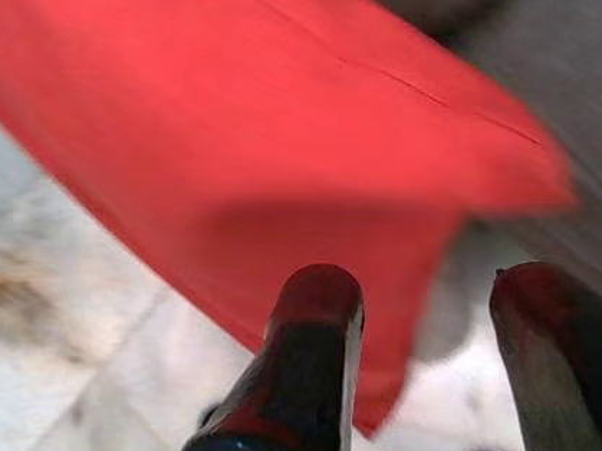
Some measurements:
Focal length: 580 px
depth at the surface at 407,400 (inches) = 24.8
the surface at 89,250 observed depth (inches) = 31.6
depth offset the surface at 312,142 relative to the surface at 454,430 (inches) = -17.3
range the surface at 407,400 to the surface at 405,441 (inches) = 1.7
